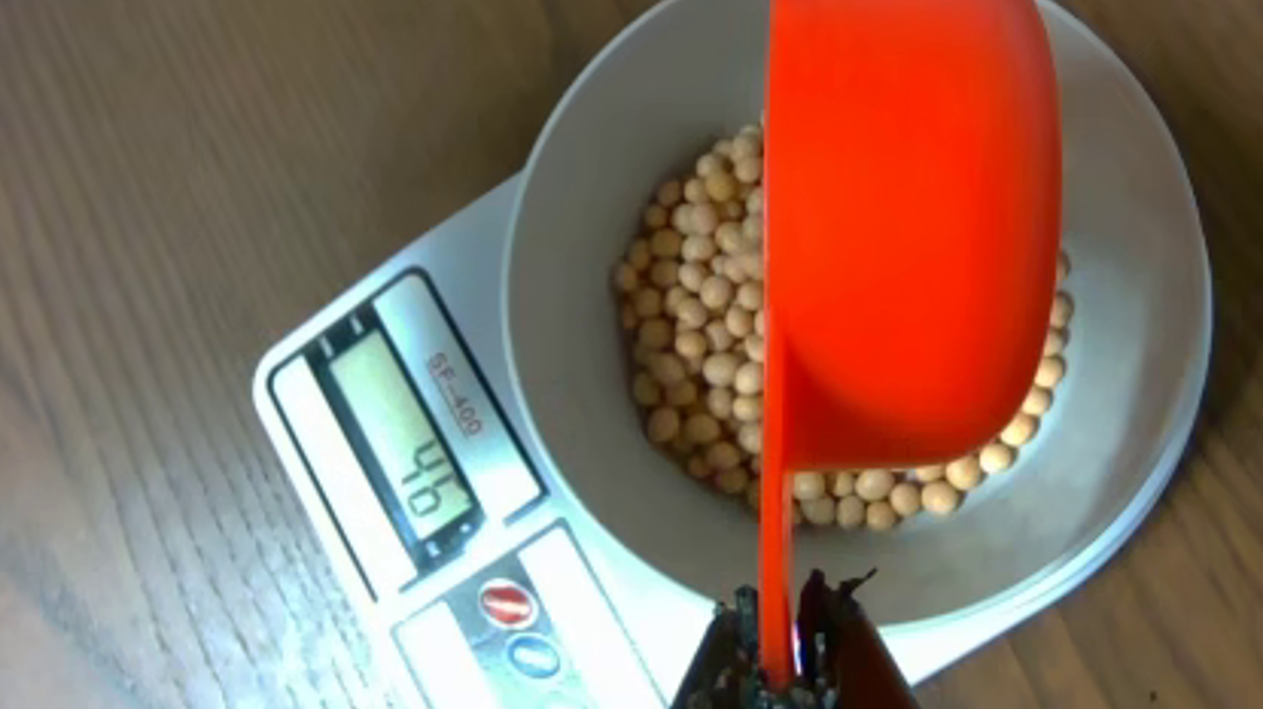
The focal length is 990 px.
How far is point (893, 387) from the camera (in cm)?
9.8
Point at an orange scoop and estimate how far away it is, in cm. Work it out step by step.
Location: (914, 98)
Edge pixels: (768, 308), (1045, 312)
Apparent size = sqrt((1045 - 768)**2 + (312 - 308)**2) = 277 px
Actual size ~ 2.8 cm
Depth = focal length * actual size / apparent size = 990 * 2.8 / 277 = 10.0 cm
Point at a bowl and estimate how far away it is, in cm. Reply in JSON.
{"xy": [664, 92], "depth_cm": 18.6}
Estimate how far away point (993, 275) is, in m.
0.10
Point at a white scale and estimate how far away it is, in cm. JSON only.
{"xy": [537, 634], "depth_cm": 23.4}
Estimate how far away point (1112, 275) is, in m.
0.18
